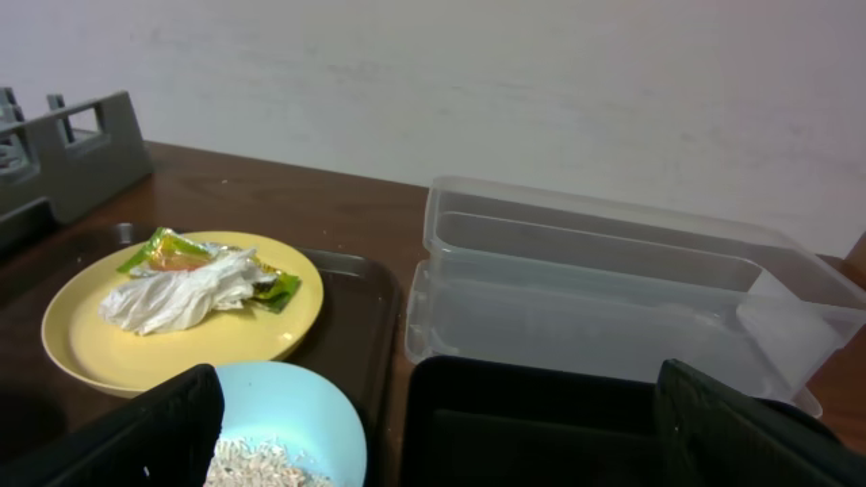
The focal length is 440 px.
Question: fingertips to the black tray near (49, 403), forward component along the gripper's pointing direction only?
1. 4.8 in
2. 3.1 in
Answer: 1

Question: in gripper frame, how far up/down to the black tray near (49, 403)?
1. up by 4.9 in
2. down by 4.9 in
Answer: 2

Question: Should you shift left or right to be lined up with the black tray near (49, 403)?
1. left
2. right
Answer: 1

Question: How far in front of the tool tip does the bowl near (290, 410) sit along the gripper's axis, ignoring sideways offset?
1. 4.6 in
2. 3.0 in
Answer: 1

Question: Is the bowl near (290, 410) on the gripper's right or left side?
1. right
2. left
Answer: 2

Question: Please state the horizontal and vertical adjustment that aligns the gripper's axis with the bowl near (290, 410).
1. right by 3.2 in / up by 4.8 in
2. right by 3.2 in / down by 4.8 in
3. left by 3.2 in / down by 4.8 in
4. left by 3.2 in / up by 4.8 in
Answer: 3

